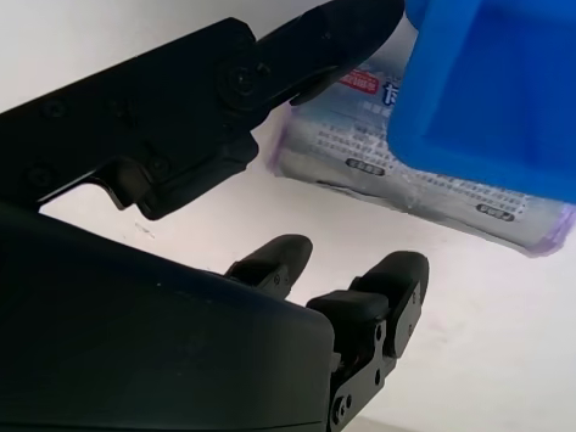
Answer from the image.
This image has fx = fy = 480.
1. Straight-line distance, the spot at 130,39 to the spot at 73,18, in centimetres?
2.5cm
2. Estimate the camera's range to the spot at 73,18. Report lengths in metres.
0.199m
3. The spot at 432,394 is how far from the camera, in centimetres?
42.5cm
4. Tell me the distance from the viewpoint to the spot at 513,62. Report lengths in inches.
5.4in
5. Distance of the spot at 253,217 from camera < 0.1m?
no
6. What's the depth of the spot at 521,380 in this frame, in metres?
0.367m
